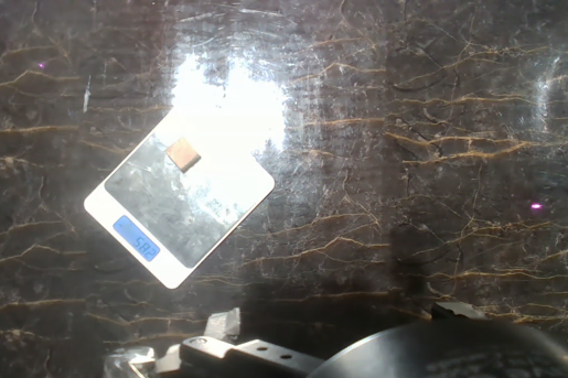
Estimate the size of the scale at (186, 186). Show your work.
Actual size ≈ 12.5 cm
Edges: (126, 248), (230, 141)
Size in pixels = √((230 − 126)² + (248 − 141)²) = 149 px
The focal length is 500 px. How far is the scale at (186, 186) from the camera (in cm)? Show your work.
Distance = focal length × actual size / size in pixels = 500 × 12.5 / 149 = 41.9 cm
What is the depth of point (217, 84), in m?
0.421
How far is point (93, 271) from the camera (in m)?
0.426
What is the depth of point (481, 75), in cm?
42.0
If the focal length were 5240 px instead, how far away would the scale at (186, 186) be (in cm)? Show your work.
Distance = focal length × actual size / size in pixels = 5240 × 12.5 / 149 = 439.6 cm
